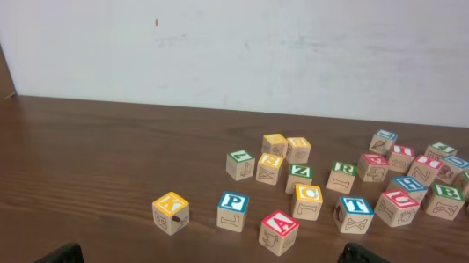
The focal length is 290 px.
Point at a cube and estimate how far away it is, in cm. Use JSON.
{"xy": [279, 225], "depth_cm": 29.3}
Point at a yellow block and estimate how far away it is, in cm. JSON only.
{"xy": [171, 202], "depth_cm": 31.7}
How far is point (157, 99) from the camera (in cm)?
63.5
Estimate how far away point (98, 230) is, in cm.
31.9
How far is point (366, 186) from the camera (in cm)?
40.2
